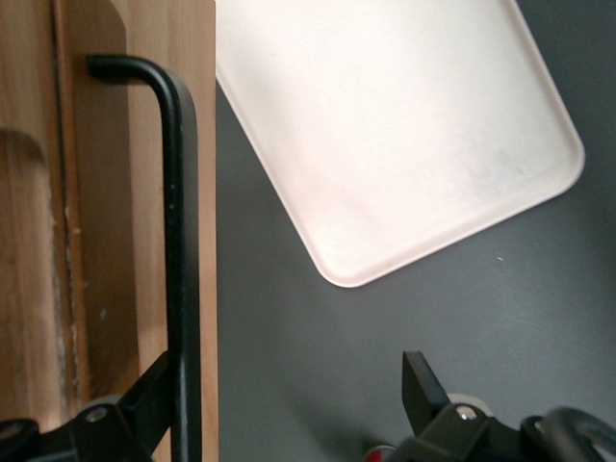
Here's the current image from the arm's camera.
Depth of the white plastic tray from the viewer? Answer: Approx. 36.9 centimeters.
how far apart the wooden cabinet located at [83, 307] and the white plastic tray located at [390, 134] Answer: Approx. 31.4 centimeters.
